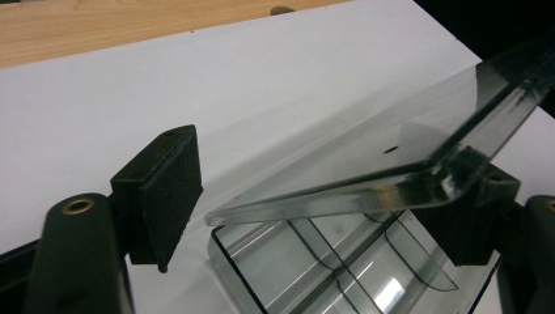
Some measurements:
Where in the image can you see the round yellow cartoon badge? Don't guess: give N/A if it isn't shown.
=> N/A
